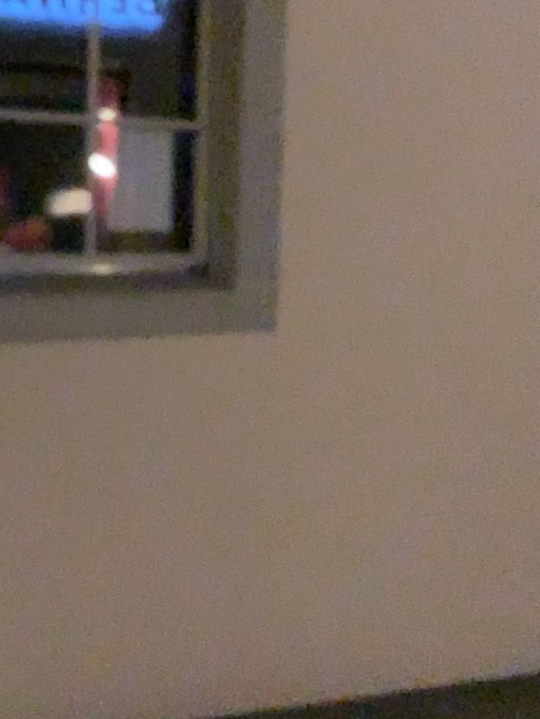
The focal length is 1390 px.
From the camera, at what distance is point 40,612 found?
3.65m

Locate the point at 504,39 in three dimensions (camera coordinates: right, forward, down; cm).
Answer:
(74, 442, -102)

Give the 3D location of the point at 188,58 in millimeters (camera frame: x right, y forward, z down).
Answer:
(-228, 3886, -849)

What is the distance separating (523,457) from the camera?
4682 millimetres

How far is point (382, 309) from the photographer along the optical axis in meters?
4.25

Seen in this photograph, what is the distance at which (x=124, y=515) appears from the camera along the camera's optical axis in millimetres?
3768

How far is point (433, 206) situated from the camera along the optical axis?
14.2ft

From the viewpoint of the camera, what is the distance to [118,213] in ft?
12.4

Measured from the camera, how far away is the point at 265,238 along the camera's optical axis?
12.9 feet

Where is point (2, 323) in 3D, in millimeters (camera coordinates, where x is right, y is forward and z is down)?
(-674, 3469, -93)

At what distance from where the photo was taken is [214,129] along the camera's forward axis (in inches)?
154

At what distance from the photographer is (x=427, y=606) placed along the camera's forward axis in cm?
450
